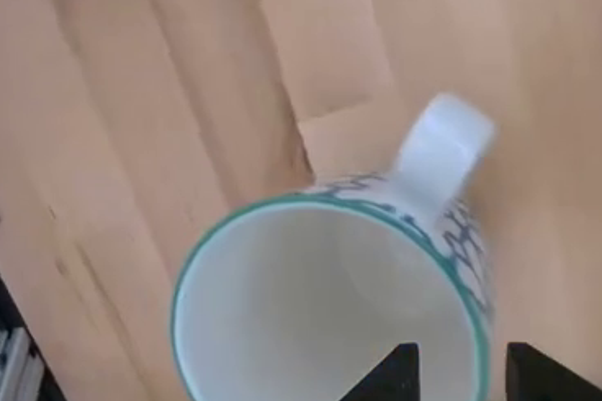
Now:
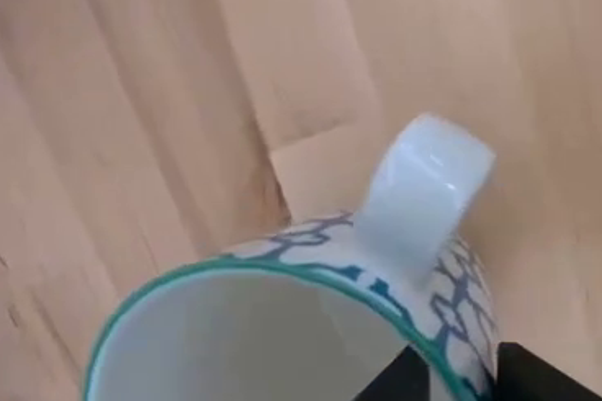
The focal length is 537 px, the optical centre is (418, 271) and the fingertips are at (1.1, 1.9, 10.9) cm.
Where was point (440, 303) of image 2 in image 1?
[451, 238]
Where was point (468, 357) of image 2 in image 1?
[472, 279]
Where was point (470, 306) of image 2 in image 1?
[472, 246]
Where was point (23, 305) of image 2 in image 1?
[69, 255]
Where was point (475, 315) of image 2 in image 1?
[476, 253]
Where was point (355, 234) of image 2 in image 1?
[387, 183]
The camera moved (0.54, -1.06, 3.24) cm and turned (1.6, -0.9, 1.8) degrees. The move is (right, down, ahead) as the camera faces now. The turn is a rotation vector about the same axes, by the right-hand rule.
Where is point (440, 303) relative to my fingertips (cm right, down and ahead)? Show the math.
Match in image 1: (451, 238)
Lens distortion: small
Corrected for the turn = (451, 238) rotated by (-1.6, 0.9, -1.8) degrees = (459, 252)
Disparity in y = 252 − 303 = -51 px
Pixels from centre = 252 − 271 = -19 px
Depth = (focal length × move down − pixels from centre × move ahead) ÷ disparity = (537 × (-1.06) − (-19) × 3.24) ÷ (-51) = (-569.22 − (-61.56)) ÷ (-51) = -507.66 ÷ (-51) = 10.0 cm
Right of the camera = (x − centre x) × depth ÷ focal length = (440 − 418) × 10.0 ÷ 537 = 0.4 cm
Down from the camera = (y − centre y) × depth ÷ focal length = (303 − 271) × 10.0 ÷ 537 = 0.6 cm
Offset = (right, down, depth) − fingertips = (0.4, 0.6, 10.0) − (1.1, 1.9, 10.9) = (-0.7, -1.3, -0.9) cm
Would closing now pinch that exact spot? maybe
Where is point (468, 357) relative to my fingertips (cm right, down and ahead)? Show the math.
Match in image 1: (472, 279)
Lens distortion: small
Corrected for the turn = (472, 279) rotated by (-1.6, 0.9, -1.8) degrees = (481, 292)
Disparity in y = 292 − 357 = -65 px
Pixels from centre = 292 − 271 = 21 px
Depth = (focal length × move down − pixels from centre × move ahead) ÷ disparity = (537 × (-1.06) − 21 × 3.24) ÷ (-65) = (-569.22 − 68.04) ÷ (-65) = -637.26 ÷ (-65) = 9.8 cm
Right of the camera = (x − centre x) × depth ÷ focal length = (468 − 418) × 9.8 ÷ 537 = 0.9 cm
Down from the camera = (y − centre y) × depth ÷ focal length = (357 − 271) × 9.8 ÷ 537 = 1.6 cm
Offset = (right, down, depth) − fingertips = (0.9, 1.6, 9.8) − (1.1, 1.9, 10.9) = (-0.2, -0.3, -1.1) cm
Would closing now pinch that exact spot? yes
